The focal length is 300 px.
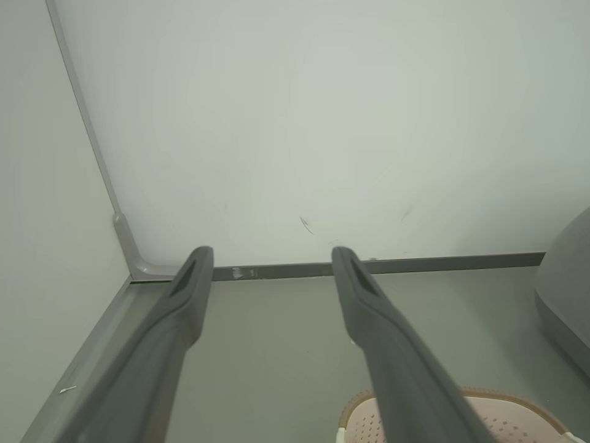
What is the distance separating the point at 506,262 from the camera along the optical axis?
92.3 cm

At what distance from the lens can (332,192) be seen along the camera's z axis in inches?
31.04

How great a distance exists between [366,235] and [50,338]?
76.6 centimetres

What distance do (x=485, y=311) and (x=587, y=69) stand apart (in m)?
0.601

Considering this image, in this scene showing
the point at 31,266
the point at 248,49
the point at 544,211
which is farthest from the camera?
the point at 544,211

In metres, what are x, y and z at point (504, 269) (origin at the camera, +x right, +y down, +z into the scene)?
(0.641, 0.148, 0.925)

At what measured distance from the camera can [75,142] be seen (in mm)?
631

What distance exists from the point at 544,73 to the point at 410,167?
34.0 centimetres

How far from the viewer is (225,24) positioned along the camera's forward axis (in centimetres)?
60.9

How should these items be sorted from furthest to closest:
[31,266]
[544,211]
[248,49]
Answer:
[544,211], [248,49], [31,266]

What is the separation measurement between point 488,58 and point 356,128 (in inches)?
12.07

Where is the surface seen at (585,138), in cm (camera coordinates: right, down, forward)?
(71.5, -20.6, 74.2)

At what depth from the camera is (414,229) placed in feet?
2.788

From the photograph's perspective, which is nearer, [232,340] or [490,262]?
[232,340]

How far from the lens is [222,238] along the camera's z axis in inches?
32.97

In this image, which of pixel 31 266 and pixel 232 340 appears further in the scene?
pixel 232 340

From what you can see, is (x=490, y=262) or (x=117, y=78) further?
(x=490, y=262)

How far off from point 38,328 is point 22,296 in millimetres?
72

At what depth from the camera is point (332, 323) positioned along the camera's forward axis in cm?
74.4

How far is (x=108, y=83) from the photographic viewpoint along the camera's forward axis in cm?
65.0

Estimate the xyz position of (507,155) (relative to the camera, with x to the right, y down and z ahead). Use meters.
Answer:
(0.528, -0.164, 0.759)

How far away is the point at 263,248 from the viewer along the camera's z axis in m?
0.860

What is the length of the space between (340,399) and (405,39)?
73.9 cm
